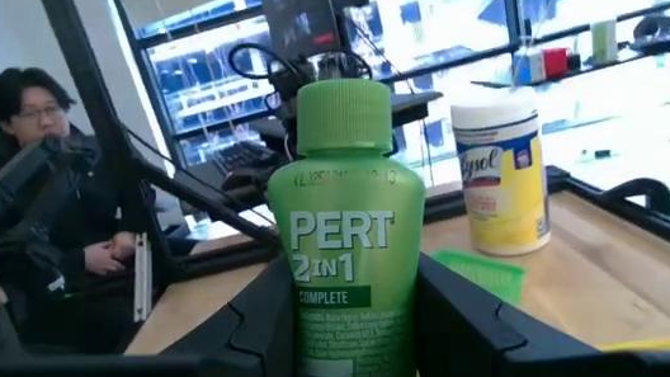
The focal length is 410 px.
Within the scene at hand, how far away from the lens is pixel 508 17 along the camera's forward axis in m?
3.50

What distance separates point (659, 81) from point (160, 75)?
13.201 ft

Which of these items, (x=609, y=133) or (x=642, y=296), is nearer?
(x=642, y=296)

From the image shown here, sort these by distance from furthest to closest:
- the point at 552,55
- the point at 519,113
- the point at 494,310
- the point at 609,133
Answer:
the point at 609,133, the point at 552,55, the point at 519,113, the point at 494,310

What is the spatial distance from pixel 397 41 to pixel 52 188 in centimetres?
322.5

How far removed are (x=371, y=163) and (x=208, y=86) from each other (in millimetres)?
3562

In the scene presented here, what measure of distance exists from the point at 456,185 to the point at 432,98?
46.6 cm

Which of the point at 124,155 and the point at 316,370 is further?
the point at 124,155

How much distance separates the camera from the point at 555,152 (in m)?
3.40

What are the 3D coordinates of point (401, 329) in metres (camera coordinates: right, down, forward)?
(0.014, 0.030, 0.088)

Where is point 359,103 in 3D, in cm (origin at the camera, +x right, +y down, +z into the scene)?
(0.5, -1.9, 9.2)

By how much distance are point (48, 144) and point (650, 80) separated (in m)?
4.12

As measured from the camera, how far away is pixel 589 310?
0.44m

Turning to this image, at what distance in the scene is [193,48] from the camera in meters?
3.31

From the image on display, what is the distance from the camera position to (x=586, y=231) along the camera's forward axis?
22.91 inches

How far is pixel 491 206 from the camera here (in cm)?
55.1

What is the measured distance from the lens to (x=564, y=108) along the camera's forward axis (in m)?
3.47

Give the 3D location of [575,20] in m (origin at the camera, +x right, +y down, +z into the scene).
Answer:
(1.969, -1.375, 3.493)

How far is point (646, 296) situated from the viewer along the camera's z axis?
43.5 centimetres

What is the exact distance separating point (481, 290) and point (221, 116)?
140.35 inches

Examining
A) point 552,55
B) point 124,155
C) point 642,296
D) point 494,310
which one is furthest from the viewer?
point 552,55

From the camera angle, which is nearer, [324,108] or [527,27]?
[324,108]

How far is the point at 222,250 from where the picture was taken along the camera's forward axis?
78.2cm
